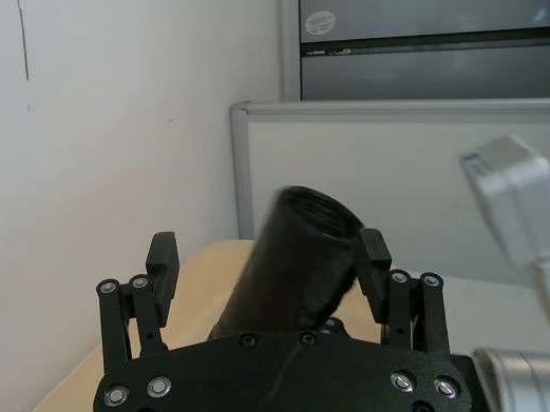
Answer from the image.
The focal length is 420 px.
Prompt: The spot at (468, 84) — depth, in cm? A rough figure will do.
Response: 90 cm

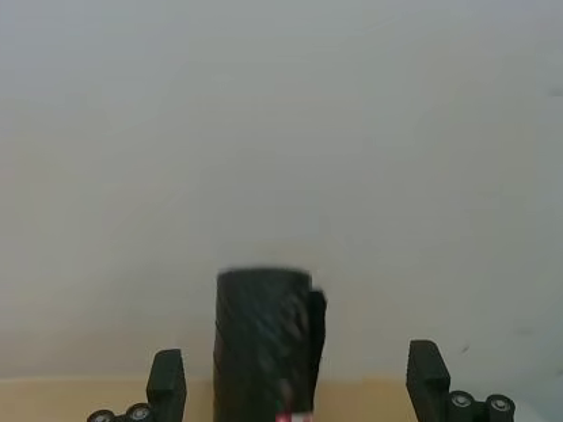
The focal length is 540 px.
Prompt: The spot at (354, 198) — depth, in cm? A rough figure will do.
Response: 29 cm

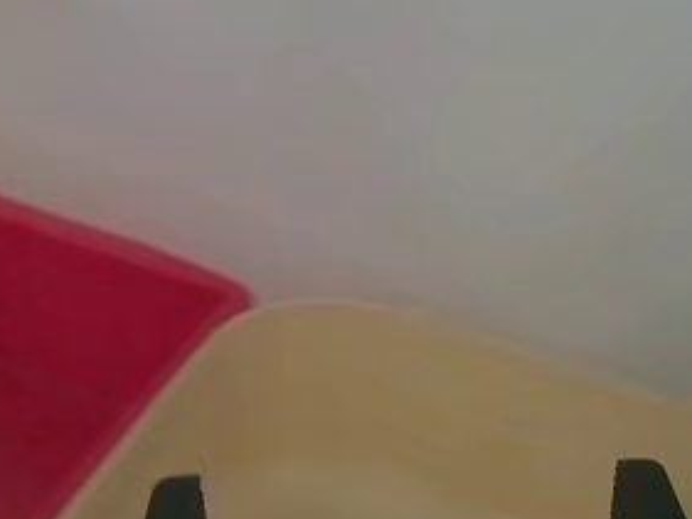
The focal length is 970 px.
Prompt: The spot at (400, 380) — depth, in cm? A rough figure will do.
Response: 35 cm

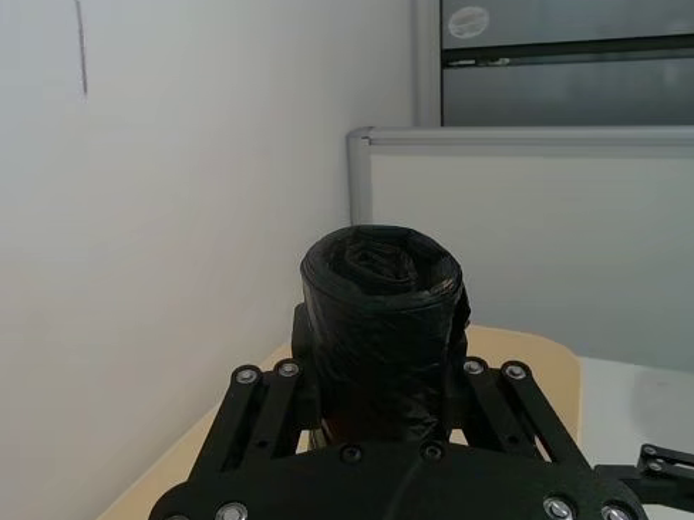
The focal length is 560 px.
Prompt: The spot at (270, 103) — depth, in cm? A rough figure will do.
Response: 57 cm

